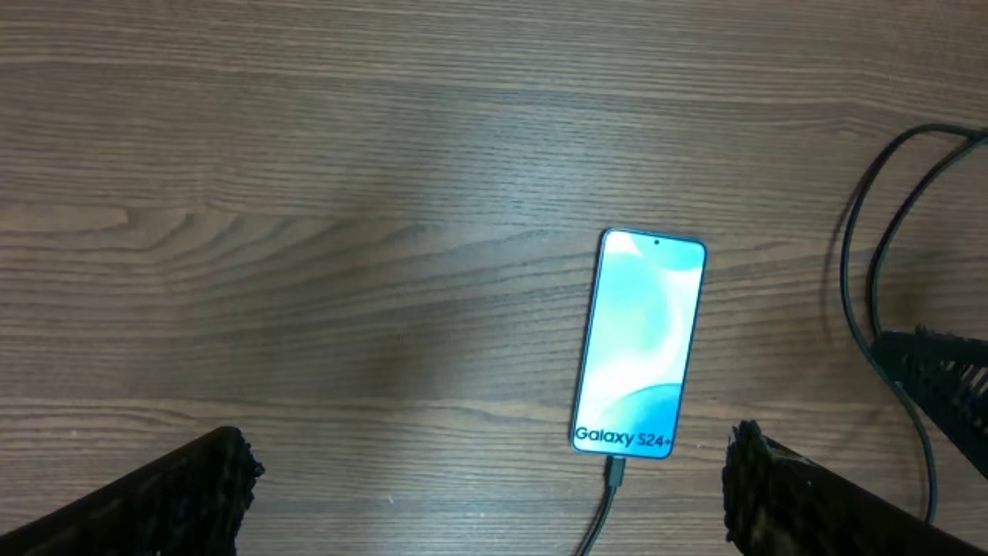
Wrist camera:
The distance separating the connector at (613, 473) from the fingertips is two hundred ninety-five millimetres.
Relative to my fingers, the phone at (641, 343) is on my right.
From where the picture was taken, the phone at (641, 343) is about three hundred forty-nine millimetres away.
